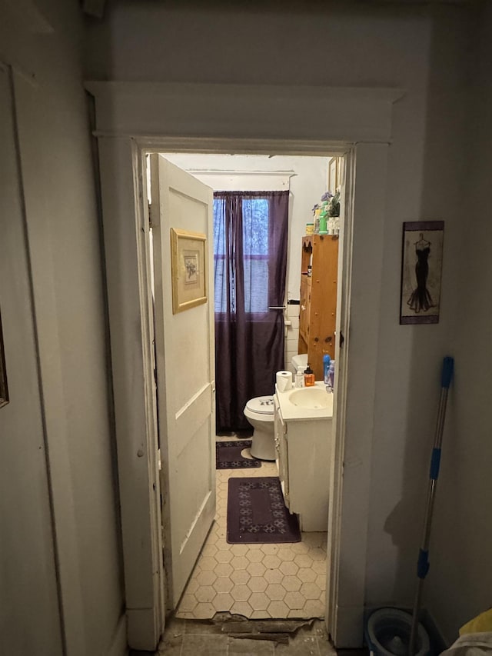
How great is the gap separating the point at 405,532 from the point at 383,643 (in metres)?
0.44

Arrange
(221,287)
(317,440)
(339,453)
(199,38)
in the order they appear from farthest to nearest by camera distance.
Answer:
(221,287) > (317,440) > (339,453) > (199,38)

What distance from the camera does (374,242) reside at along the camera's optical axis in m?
1.40

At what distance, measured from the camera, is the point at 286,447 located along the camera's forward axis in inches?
87.7

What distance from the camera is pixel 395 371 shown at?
1.49 m

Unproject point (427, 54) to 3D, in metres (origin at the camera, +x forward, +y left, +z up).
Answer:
(1.33, -0.62, 0.94)

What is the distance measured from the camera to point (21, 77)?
912mm

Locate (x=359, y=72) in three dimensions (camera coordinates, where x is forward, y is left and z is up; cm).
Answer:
(134, -39, 88)

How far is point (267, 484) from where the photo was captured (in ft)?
9.34

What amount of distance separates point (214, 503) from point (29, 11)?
7.78 feet

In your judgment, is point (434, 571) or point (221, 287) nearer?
point (434, 571)

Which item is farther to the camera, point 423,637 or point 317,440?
point 317,440

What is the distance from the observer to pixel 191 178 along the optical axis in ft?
6.01

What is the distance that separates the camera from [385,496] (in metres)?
1.57

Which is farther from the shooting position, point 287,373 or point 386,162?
point 287,373

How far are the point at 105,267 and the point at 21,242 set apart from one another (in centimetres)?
48

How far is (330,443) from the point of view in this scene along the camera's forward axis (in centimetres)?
220

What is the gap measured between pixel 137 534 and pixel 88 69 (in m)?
1.70

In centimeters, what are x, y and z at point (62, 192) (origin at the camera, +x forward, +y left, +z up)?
(113, 53, 39)

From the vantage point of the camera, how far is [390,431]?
60.3 inches

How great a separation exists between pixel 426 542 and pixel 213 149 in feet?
5.43

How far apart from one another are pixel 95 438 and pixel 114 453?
19 cm

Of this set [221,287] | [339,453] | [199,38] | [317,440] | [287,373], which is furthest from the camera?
[221,287]
